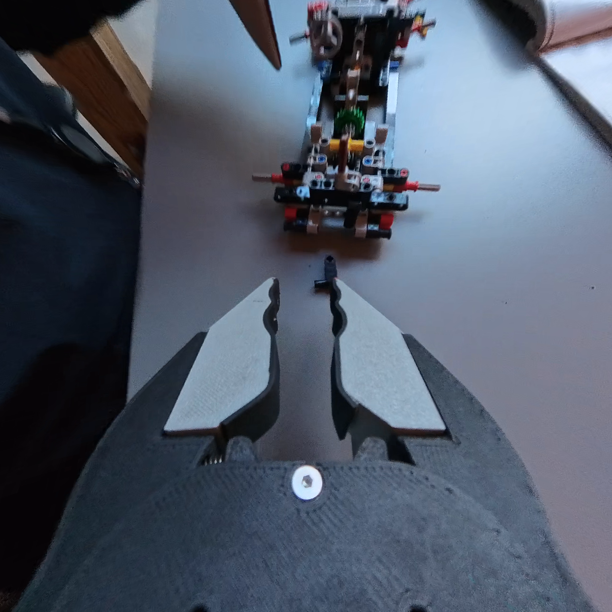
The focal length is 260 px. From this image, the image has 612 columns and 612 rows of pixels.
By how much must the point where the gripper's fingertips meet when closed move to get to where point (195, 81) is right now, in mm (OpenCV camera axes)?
(-109, -209, 101)

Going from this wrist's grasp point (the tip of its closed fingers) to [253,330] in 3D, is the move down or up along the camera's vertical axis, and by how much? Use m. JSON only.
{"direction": "down", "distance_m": 0.023}

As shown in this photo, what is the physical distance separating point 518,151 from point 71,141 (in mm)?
323

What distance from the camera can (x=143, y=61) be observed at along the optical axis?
1.24 meters

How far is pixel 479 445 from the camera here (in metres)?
0.06

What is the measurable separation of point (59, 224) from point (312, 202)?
0.492 ft

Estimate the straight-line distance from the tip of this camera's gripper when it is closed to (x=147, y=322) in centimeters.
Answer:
11.8

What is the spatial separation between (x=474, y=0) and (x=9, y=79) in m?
0.40

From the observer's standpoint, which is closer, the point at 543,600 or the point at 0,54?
the point at 543,600

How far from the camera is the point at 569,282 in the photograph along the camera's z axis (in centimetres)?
16.8

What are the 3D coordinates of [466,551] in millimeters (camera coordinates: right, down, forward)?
(26, 40, 42)

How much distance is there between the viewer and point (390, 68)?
0.23 metres

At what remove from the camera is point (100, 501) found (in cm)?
5.0

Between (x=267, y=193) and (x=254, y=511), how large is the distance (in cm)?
20.7

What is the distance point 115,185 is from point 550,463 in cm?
32.9

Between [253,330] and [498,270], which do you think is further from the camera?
[498,270]

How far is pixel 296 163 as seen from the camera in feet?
0.59

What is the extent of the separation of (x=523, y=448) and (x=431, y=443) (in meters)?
0.13

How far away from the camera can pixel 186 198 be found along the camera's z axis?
0.695 feet

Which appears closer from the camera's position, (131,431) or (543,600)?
(543,600)

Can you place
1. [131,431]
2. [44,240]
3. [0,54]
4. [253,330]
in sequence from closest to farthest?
[131,431]
[253,330]
[44,240]
[0,54]

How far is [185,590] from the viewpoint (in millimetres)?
38

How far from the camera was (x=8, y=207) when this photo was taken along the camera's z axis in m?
0.13

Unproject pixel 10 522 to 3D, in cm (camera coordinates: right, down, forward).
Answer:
(-18.4, 13.5, 16.0)

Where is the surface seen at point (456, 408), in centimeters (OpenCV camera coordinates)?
(4.0, 2.7, 6.8)

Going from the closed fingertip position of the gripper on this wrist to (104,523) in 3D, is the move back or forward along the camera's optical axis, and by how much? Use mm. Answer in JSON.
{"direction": "back", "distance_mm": 105}

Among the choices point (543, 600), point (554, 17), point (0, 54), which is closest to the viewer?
point (543, 600)
